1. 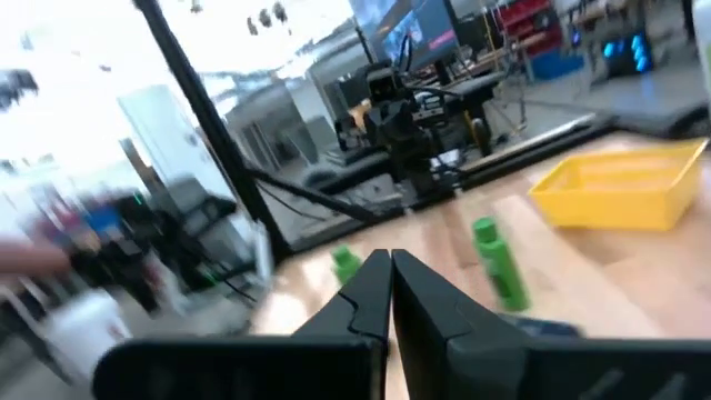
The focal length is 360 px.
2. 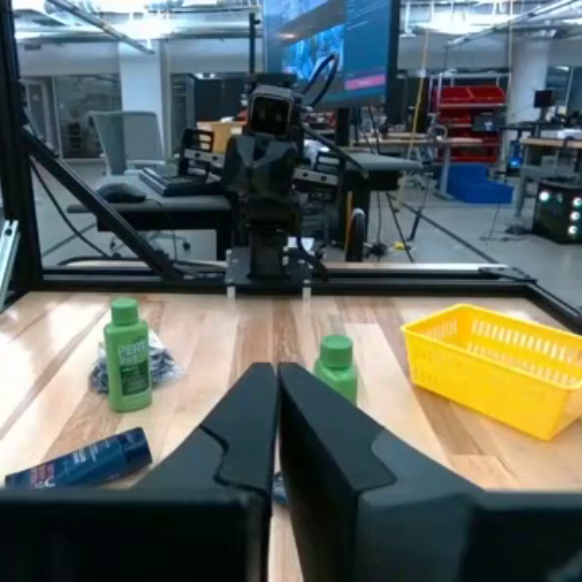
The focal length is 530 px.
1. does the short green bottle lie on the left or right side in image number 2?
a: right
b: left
b
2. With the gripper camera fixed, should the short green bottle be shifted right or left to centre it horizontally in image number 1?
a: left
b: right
a
